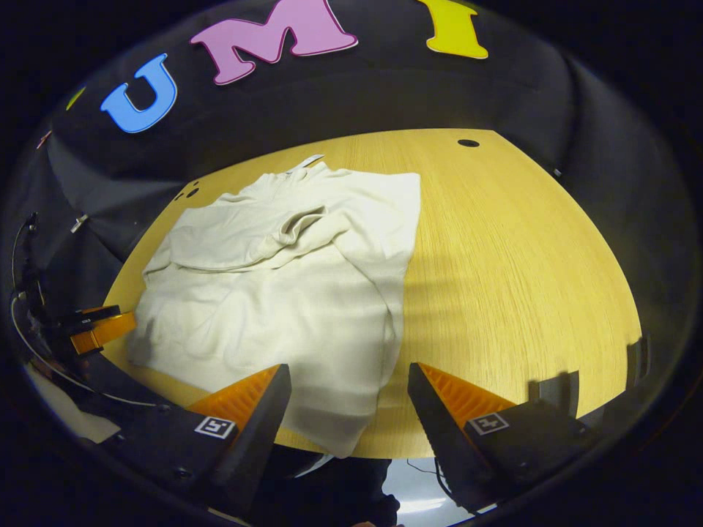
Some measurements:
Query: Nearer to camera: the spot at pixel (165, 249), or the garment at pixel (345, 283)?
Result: That would be the garment at pixel (345, 283).
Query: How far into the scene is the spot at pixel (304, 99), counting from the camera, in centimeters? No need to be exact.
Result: About 47 centimeters.
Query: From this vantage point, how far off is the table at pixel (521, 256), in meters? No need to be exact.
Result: Roughly 0.24 meters from the viewpoint.
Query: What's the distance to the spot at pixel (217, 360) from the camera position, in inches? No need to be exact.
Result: 9 inches, roughly.
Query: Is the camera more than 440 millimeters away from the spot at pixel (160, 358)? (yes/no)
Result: No
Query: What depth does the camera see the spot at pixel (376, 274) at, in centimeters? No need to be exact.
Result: I'd estimate 26 centimeters.
